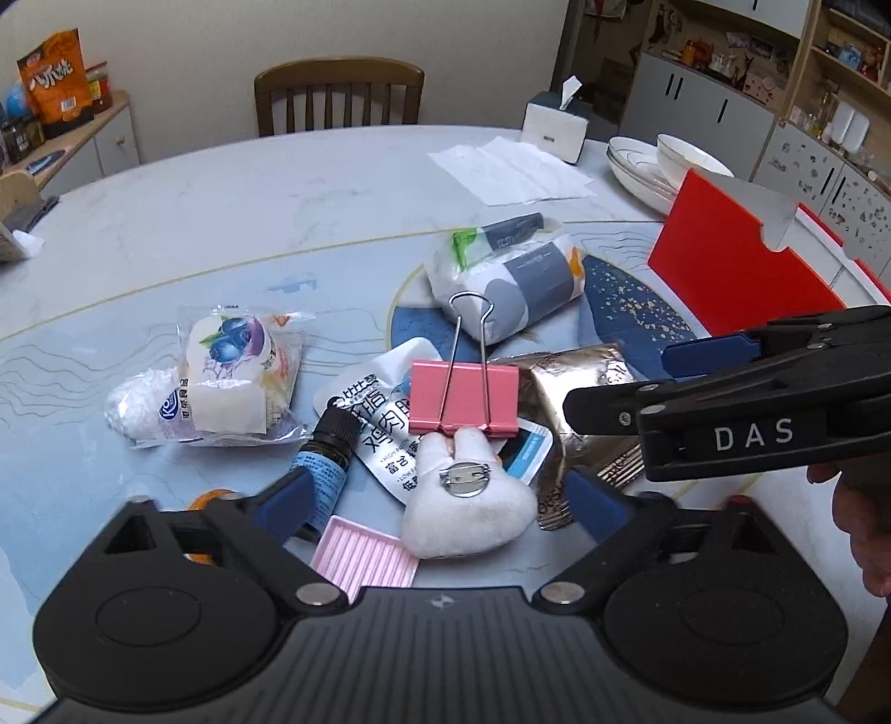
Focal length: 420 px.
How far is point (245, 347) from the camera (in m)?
0.176
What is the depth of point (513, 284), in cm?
24.6
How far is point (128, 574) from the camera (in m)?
0.052
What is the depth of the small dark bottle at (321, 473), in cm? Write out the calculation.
Physical span: about 2.5 cm
Edges: (292, 462), (345, 482)
Span in the image = sqrt((345 - 292)^2 + (482 - 462)^2) = 57 px
Distance from the camera = focal length * physical span / span in the image = 420 * 2.5 / 57 = 18.4 cm
